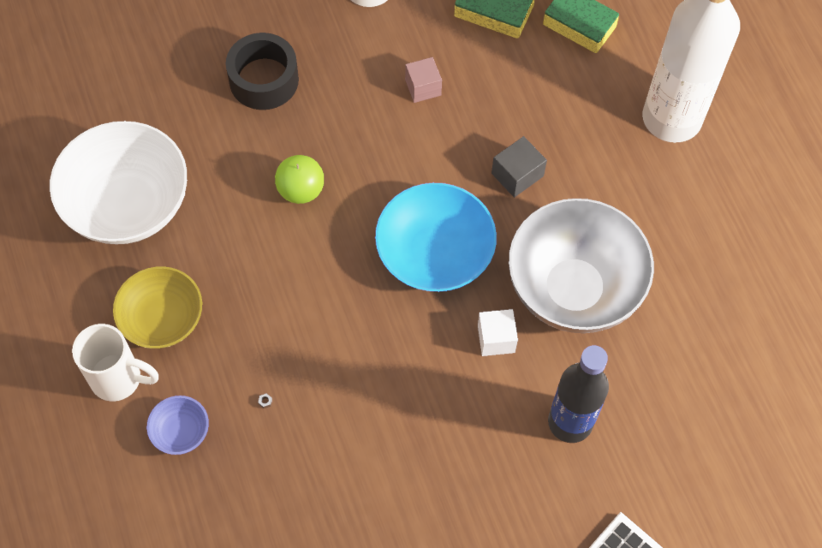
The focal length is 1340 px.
distance the bottle seen at (580,396) and the bowl seen at (157,307)
Use m.
Answer: Approximately 0.59 metres.
how wide would u say the block seen at (519,166) is
Use m.
Answer: About 0.07 metres, judging by the image.
To grasp the bowl seen at (157,307), what opening width is needed, in m?
Answer: I'd say 0.12 metres.
Give the 3D distance separating the mug seen at (104,354) and the block seen at (519,166). Use m.
Answer: Close to 0.62 metres.
Which of the two, the bottle seen at (580,396) or the block seen at (519,166), is further from the camera?
Answer: The block is more distant.
